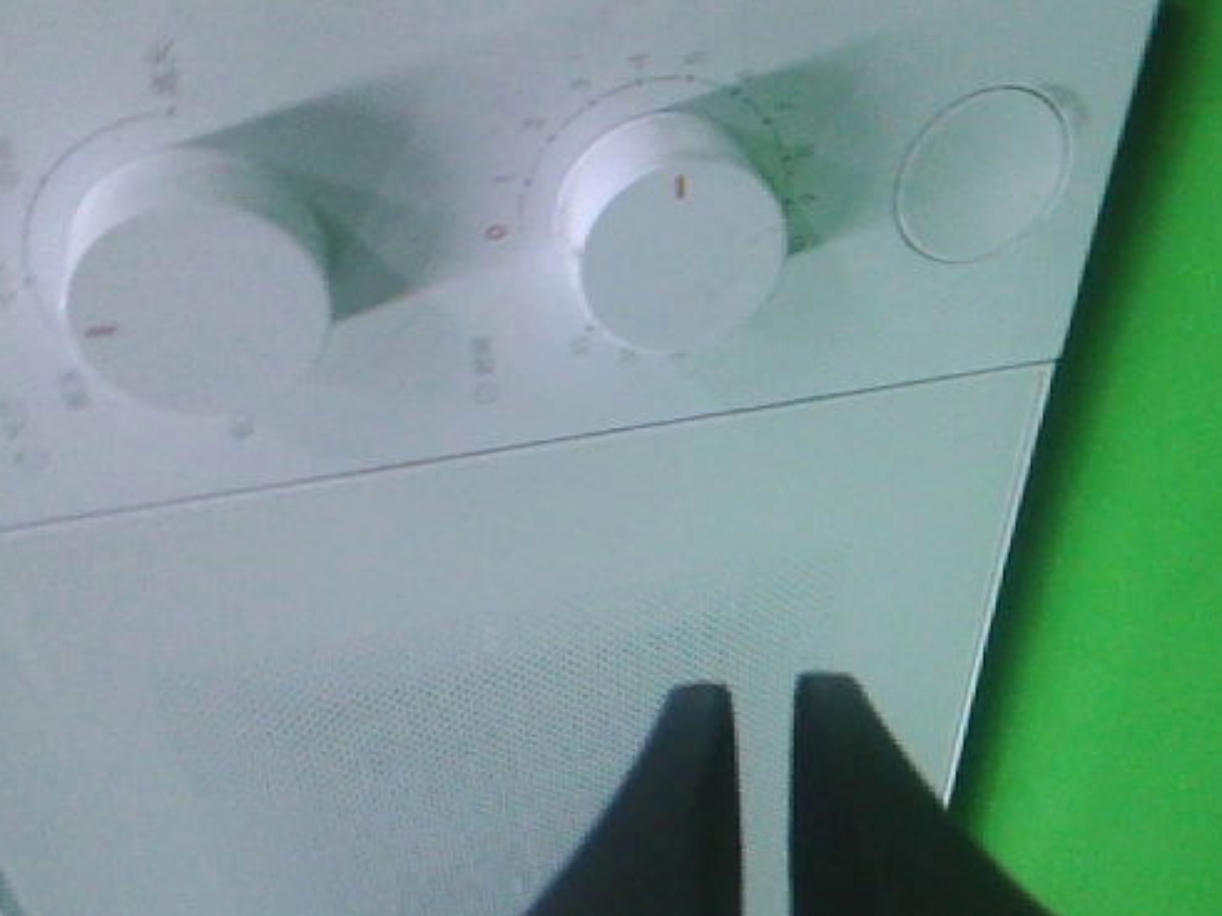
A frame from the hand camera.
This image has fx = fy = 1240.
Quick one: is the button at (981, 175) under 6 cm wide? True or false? True
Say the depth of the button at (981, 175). The distance between the lens and the button at (981, 175) is 0.224 m.
